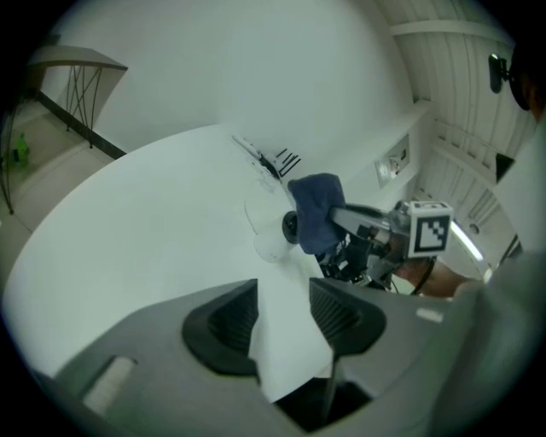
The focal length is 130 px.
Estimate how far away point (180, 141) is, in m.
0.277
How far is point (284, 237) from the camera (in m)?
0.237
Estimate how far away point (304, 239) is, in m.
0.230
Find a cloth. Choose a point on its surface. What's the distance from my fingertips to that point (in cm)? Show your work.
Where the fingertips would meet: at (286, 276), depth ≈ 11.0 cm
Cloth: at (318, 209), depth ≈ 21.8 cm
Forward = object depth - fingertip depth = 21.8 - 11.0 = 10.8 cm
Right of the fingertips ≈ 6.4 cm
Down from the fingertips ≈ -6.7 cm
Straight-line distance = √(forward² + right² + down²) = √(10.8² + 6.4² + (-6.7)²) = 14.2 cm
